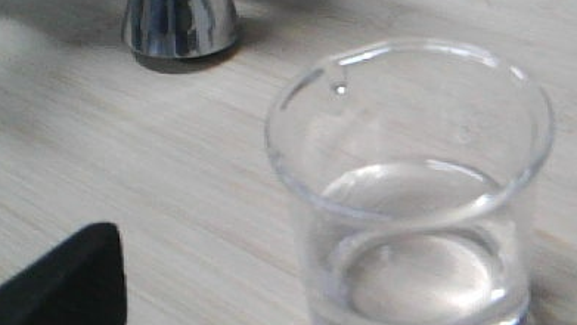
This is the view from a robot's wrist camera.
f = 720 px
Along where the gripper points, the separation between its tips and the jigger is 13.1 centimeters.
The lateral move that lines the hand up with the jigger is 6.9 centimeters left.
